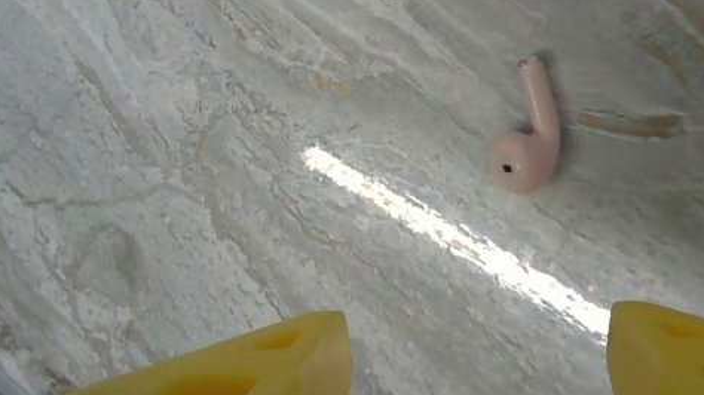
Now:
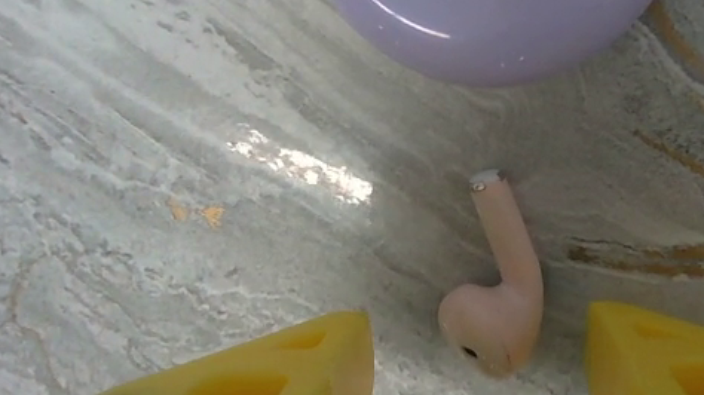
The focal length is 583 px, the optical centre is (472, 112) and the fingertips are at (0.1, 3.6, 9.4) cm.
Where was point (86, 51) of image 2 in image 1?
out of view
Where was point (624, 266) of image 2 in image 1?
[616, 129]
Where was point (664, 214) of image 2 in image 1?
[644, 93]
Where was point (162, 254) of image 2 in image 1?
[306, 114]
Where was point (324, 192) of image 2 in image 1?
[421, 72]
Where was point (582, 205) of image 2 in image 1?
[591, 85]
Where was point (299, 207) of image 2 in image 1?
[404, 82]
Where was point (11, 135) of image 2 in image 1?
[221, 28]
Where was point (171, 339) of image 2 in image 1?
[302, 176]
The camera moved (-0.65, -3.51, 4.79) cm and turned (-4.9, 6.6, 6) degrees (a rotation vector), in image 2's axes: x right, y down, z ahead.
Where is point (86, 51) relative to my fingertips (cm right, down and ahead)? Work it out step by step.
Match in image 1: out of view, so can't triangulate
Depth ≈ 10.5 cm
Right of the camera = (x - centre x) × depth / focal length = (86 - 472) × 10.5 / 583 = -7.0 cm
Down from the camera = (y - centre y) × depth / focal length = (51 - 112) × 10.5 / 583 = -1.1 cm
From the fingertips = (right, down, depth) - fingertips = (-7.0, -1.1, 10.5) - (0.1, 3.6, 9.4) = (-7.1, -4.7, 1.1) cm
Between the fingers? no
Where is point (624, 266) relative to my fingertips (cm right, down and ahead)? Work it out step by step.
Match in image 1: (616, 129)
Lens distortion: small
Without the rotation = (616, 129) rotated by (4.9, -6.6, -6) degrees = (545, 68)
Parallax in y = 68 - 266 = -198 px
Pixels from centre = 68 - 112 = -44 px
Depth = (focal length × move down - pixels from centre × move ahead) / parallax = (583 × (-3.51) - (-44) × 4.79) / (-198) = (-2046.33 - (-210.76)) / (-198) = -1835.57 / (-198) = 9.3 cm
Right of the camera = (x - centre x) × depth / focal length = (624 - 472) × 9.3 / 583 = 2.4 cm
Down from the camera = (y - centre y) × depth / focal length = (266 - 112) × 9.3 / 583 = 2.5 cm
From the fingertips = (right, down, depth) - fingertips = (2.4, 2.5, 9.3) - (0.1, 3.6, 9.4) = (2.3, -1.1, -0.1) cm
Between the fingers? maybe
